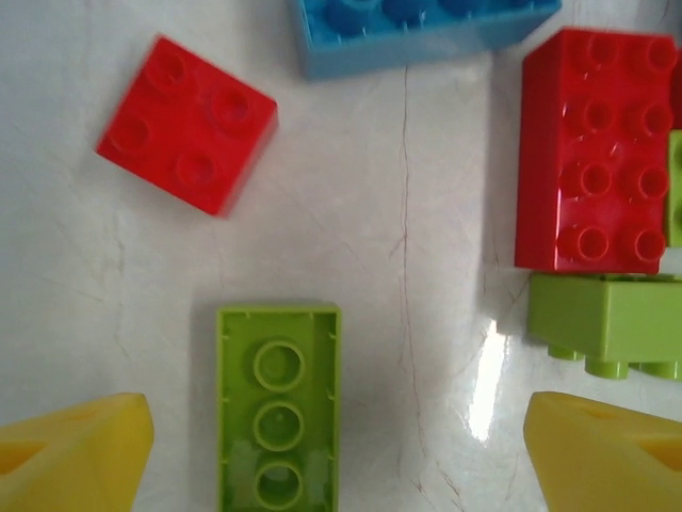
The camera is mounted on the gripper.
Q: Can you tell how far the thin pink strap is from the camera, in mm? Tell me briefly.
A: There isn't a thin pink strap in this view.
Q: is there a small red square brick here
Write 1 for yes and 0 for no.
A: 1
Q: Locate a green brick and estimate the distance from the camera (mm).
A: (279, 411), 109 millimetres
